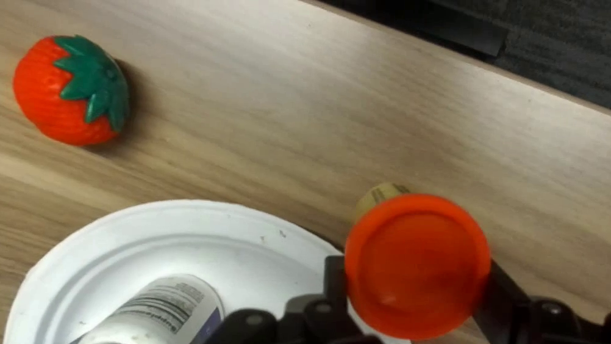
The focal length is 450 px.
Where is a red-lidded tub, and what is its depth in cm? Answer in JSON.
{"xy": [415, 259], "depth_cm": 15.3}
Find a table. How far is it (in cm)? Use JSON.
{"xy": [577, 184], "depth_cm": 21.5}
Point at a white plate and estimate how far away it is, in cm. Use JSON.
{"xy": [266, 250], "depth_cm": 21.4}
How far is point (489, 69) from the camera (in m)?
0.21
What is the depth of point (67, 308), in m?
0.23
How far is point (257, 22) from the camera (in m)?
0.21
